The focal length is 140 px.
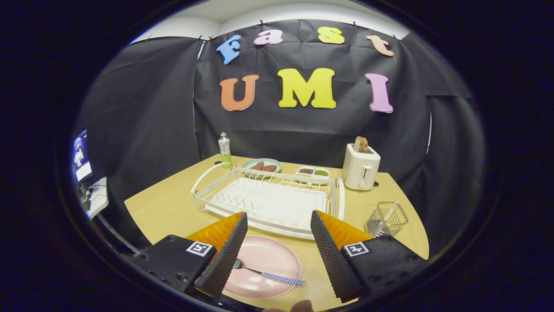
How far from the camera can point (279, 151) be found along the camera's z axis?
87.0 cm

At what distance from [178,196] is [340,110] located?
93.6 cm

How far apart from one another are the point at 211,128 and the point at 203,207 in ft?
2.468

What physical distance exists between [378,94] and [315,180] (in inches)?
28.11

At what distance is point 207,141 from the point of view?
0.965 m

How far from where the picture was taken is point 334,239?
8.5cm

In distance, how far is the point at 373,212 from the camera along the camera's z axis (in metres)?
0.281

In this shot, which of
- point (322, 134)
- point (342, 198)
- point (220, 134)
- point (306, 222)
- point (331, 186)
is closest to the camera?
point (342, 198)

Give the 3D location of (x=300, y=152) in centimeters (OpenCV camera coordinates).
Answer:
(11.6, -4.9, 84.2)

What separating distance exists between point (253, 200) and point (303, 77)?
0.771 metres

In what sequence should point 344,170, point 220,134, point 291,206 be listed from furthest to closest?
point 220,134 → point 344,170 → point 291,206

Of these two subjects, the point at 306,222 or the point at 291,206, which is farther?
the point at 291,206

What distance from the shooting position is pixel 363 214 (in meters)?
0.358

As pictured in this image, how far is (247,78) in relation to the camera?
2.406 ft

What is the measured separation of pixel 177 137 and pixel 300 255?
3.464 feet

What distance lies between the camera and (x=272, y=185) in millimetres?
525

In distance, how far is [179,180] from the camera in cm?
55.8

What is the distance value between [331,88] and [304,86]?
0.504 ft

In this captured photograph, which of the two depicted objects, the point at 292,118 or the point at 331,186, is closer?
the point at 331,186

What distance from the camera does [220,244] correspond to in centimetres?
7.8

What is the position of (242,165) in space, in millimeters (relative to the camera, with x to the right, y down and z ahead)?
(-204, 36, 721)

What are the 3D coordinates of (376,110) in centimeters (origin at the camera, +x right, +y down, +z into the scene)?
(56.4, -33.3, 63.1)

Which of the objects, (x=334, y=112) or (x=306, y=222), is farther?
(x=334, y=112)
